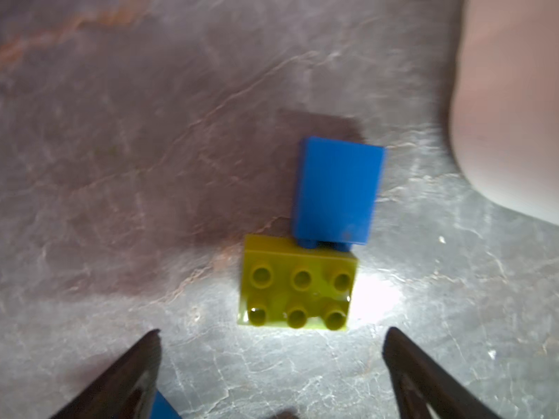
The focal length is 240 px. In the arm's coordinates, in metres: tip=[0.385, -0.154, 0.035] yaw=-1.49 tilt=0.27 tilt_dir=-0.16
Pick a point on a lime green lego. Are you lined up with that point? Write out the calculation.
Lime green lego: pixel (297, 281)
Where the gripper would land: (267, 304)
Error right in the picture ~ 0.011 m
Error up in the picture ~ 0.022 m
Picture right, in the arm's axes = (cos(yaw), sin(yaw)) = (cos(-1.49), sin(-1.49)) = (0.081, -0.997)
Picture up, in the arm's axes = (-sin(yaw), cos(yaw)) = (0.997, 0.081)
Move = error right * picture right + error up * picture up = 0.011 * (0.081, -0.997) + 0.022 * (0.997, 0.081) = (0.023, -0.009) m
Target = tip + move = (0.385, -0.154) + (0.023, -0.009) = (0.408, -0.163) m
Length of the move = sqrt(0.023**2 + (-0.009)**2) = 0.025 m
Lined up (within 0.02 m)? 0.025 >= 0.02, so no
